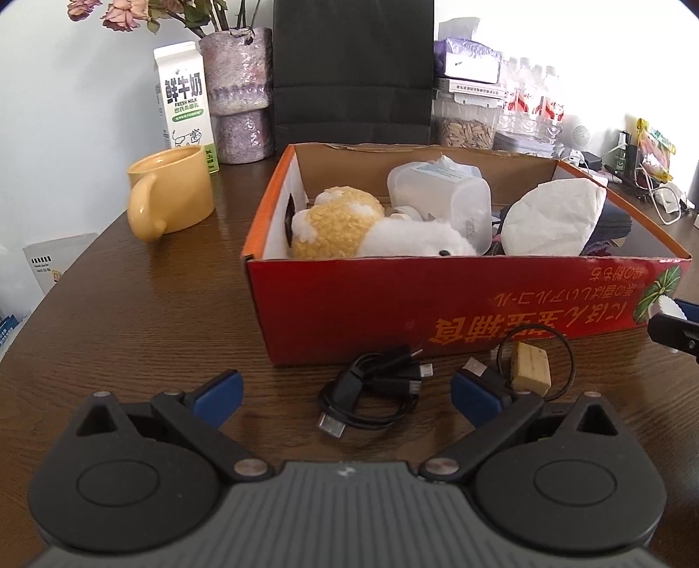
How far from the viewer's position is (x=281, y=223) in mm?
204

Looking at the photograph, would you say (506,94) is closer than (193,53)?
No

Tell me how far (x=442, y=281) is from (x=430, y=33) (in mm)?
463

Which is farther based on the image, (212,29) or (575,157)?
(575,157)

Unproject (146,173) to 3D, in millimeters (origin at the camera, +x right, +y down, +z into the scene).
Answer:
(-200, -117, 264)

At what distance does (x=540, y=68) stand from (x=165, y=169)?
0.701 metres

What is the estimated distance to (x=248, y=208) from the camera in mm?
356

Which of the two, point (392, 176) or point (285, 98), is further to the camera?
point (285, 98)

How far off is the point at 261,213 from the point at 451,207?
12.6 cm

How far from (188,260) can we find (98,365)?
13.0 centimetres

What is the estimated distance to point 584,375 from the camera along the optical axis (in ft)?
0.533

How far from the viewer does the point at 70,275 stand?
10.21 inches

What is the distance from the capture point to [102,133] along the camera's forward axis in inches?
20.76

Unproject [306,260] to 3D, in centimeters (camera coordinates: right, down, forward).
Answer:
(-1.7, -1.3, 13.1)

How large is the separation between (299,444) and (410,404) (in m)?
0.057

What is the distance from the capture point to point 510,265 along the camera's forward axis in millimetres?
138

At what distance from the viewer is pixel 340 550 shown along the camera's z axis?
1.51 inches

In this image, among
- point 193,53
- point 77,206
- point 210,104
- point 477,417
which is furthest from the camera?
point 77,206

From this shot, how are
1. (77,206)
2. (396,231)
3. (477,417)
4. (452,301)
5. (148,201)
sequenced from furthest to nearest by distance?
(77,206) → (148,201) → (396,231) → (452,301) → (477,417)

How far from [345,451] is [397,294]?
77mm

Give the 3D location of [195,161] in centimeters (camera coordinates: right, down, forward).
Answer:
(-15.9, -13.6, 29.6)

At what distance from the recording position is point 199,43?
373 millimetres

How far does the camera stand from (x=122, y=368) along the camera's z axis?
0.567ft
